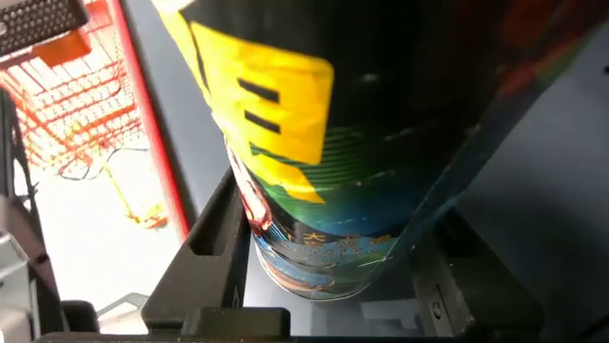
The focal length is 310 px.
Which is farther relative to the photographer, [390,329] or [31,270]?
[31,270]

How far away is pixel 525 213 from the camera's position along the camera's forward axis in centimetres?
19.0

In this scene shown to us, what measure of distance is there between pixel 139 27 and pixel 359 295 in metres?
0.324

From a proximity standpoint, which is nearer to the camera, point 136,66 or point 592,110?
point 592,110

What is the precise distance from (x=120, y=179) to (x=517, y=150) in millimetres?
1315

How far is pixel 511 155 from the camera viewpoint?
8.31 inches

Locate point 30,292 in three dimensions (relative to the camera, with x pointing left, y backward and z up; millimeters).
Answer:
(264, -301, -118)

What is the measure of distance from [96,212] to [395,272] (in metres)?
1.300

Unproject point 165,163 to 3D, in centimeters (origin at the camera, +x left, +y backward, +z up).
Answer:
(10.1, -22.8, 0.5)

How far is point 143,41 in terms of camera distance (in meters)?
0.302

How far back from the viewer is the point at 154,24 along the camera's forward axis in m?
0.313

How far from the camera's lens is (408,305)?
0.168 metres

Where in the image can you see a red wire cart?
(77, 124)

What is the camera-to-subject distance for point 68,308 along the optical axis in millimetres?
335

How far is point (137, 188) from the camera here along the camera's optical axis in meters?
1.183

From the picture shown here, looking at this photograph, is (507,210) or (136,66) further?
(136,66)

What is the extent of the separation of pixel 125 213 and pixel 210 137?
1.088 m

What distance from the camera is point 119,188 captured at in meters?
1.188

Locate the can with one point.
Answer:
(324,171)
